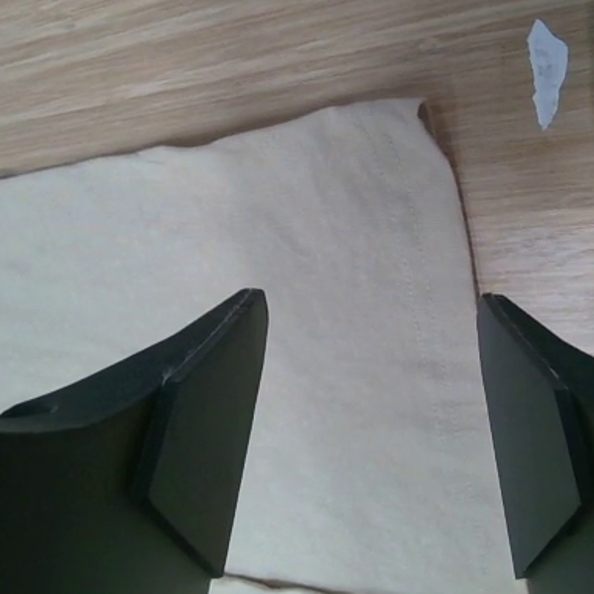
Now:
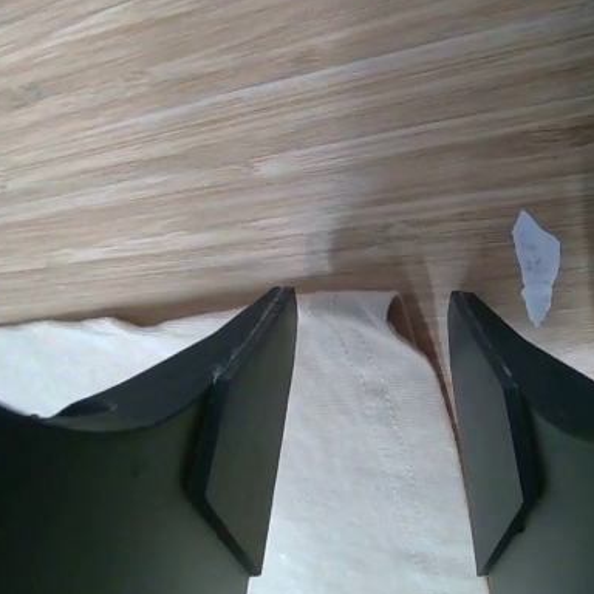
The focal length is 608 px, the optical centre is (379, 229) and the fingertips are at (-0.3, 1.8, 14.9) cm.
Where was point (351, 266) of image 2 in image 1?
[386, 82]
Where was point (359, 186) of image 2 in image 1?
[398, 5]
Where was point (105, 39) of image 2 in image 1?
out of view
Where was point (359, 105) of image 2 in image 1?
out of view
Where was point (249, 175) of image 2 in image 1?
[301, 0]
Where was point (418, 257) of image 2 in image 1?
[445, 69]
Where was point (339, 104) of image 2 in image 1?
out of view
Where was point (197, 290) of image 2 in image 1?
[246, 114]
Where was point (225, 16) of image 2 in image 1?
out of view
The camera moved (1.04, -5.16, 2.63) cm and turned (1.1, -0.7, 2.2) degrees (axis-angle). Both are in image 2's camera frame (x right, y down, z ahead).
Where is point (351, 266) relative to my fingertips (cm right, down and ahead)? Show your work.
Match in image 1: (386, 82)
Lens distortion: small
Corrected for the turn = (386, 82) rotated by (-1.1, 0.7, -2.2) degrees = (388, 94)
Shift in y = 94 - 266 = -172 px
Pixels from centre = 94 - 229 = -135 px
Depth = (focal length * move down - pixels from centre * move ahead) / shift = (608 * (-5.16) - (-135) * 2.63) / (-172) = (-3137.28 - (-355.05)) / (-172) = -2782.23 / (-172) = 16.2 cm
Right of the camera = (x - centre x) * depth / focal length = (351 - 379) * 16.2 / 608 = -0.7 cm
Down from the camera = (y - centre y) * depth / focal length = (266 - 229) * 16.2 / 608 = 1.0 cm
Offset = (right, down, depth) - fingertips = (-0.7, 1.0, 16.2) - (-0.3, 1.8, 14.9) = (-0.4, -0.8, 1.3) cm
Would the fingertips close on that exact spot? maybe
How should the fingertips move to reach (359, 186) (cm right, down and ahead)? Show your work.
Match in image 1: (398, 5)
Lens distortion: small
Corrected for the turn = (398, 5) rotated by (-1.1, 0.7, -2.2) degrees = (397, 17)
Shift in y = 17 - 186 = -169 px
Pixels from centre = 17 - 229 = -212 px
Depth = (focal length * move down - pixels from centre * move ahead) / shift = (608 * (-5.16) - (-212) * 2.63) / (-169) = (-3137.28 - (-557.56)) / (-169) = -2579.72 / (-169) = 15.3 cm
Right of the camera = (x - centre x) * depth / focal length = (359 - 379) * 15.3 / 608 = -0.5 cm
Down from the camera = (y - centre y) * depth / focal length = (186 - 229) * 15.3 / 608 = -1.1 cm
Offset = (right, down, depth) - fingertips = (-0.5, -1.1, 15.3) - (-0.3, 1.8, 14.9) = (-0.2, -2.9, 0.4) cm
Would the fingertips close on that exact spot? no
